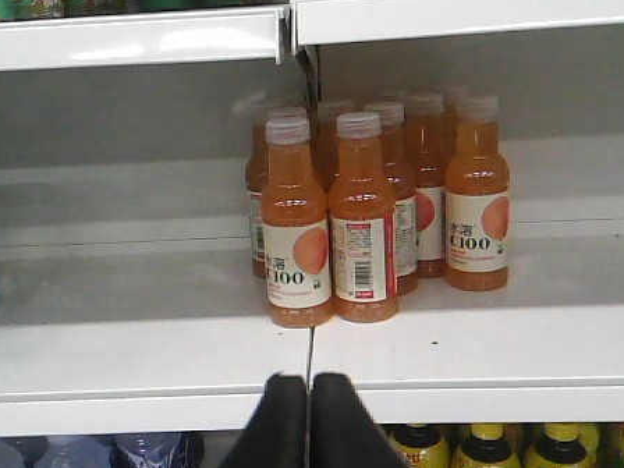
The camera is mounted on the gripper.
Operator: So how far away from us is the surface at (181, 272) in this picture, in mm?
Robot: approximately 819mm
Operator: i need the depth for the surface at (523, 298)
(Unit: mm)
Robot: approximately 694mm
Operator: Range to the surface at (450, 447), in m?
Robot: approximately 0.696m
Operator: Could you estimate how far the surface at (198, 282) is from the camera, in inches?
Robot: approximately 31.1in
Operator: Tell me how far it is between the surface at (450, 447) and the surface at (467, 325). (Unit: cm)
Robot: approximately 14.1cm
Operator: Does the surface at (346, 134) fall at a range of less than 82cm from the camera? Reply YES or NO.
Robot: YES
